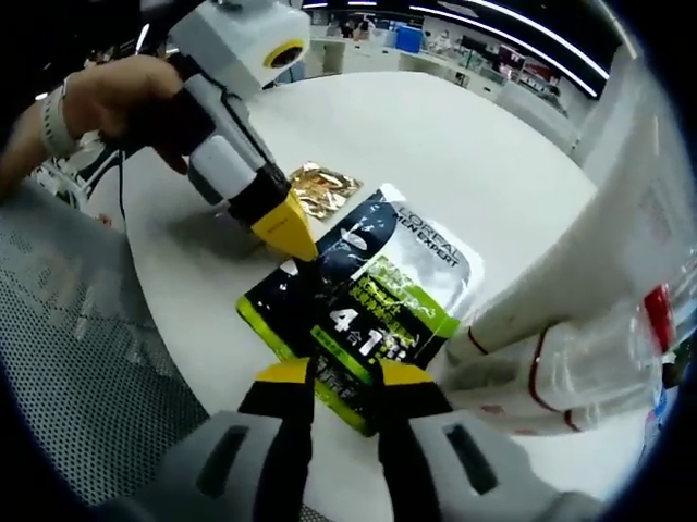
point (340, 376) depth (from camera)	5 inches
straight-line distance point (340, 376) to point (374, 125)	12 inches
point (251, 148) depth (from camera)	4 inches
